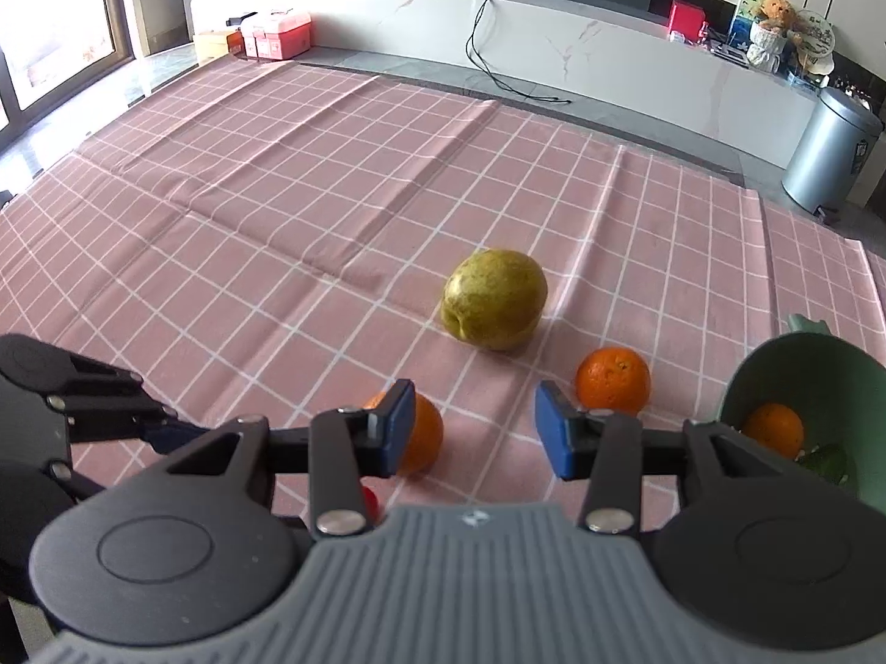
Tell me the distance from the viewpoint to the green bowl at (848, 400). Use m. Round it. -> 0.23 metres
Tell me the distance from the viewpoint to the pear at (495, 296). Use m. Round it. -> 0.26 metres
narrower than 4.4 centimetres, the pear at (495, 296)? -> No
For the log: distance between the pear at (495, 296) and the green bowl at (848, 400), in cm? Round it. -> 26 centimetres
